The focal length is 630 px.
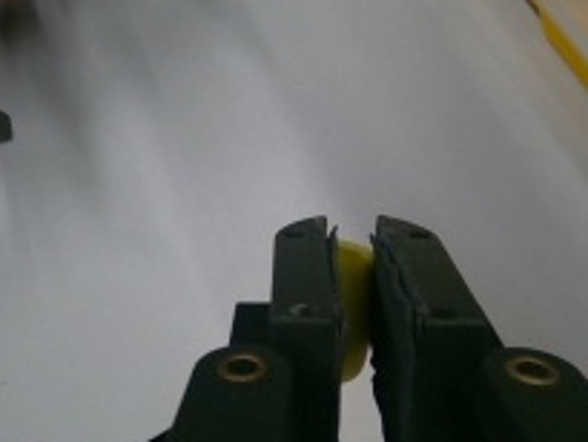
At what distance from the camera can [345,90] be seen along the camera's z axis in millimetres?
268

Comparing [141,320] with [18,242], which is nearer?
[141,320]

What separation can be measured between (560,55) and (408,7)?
70 mm

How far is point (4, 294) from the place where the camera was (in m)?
0.243

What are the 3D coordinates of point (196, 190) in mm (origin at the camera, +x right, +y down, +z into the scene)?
(-40, -12, 254)

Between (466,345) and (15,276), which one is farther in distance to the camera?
(15,276)

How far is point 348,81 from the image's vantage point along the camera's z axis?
0.885 ft

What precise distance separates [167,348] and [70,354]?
3.7 centimetres

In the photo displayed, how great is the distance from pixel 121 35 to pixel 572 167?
0.683ft

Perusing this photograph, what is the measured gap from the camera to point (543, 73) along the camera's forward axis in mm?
261

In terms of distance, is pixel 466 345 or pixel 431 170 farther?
pixel 431 170

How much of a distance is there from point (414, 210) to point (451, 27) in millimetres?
93

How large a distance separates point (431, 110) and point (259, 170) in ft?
0.248

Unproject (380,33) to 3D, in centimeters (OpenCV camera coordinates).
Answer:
(3.9, -8.4, 28.0)

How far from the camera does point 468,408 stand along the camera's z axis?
2.90 inches

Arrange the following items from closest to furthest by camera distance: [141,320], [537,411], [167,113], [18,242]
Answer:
[537,411] < [141,320] < [18,242] < [167,113]

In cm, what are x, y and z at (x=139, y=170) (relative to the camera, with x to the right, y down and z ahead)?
(-6.5, -2.1, 26.1)

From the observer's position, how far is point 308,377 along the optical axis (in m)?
0.075

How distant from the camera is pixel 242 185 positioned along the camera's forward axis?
253 mm

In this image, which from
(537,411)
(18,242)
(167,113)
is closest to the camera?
(537,411)

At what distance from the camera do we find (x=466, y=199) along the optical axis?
0.785ft

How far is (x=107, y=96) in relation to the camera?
28.1 cm

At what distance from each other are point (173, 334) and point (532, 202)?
14.3 cm
